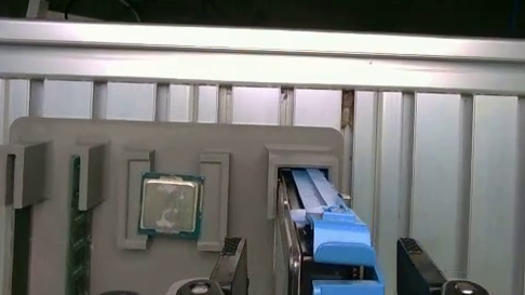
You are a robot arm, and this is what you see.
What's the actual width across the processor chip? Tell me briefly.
1.4 in
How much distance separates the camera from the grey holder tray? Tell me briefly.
About 10.4 in.
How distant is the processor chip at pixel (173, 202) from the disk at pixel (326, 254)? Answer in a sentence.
They're about 6.3 in apart.
